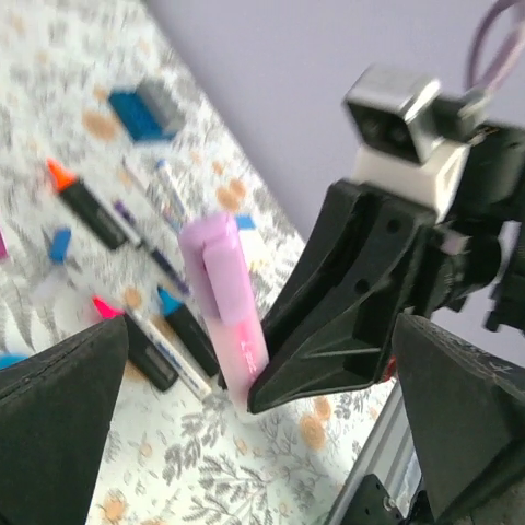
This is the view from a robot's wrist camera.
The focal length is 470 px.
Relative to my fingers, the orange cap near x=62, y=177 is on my left.
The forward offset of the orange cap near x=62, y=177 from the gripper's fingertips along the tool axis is 25.4 cm.
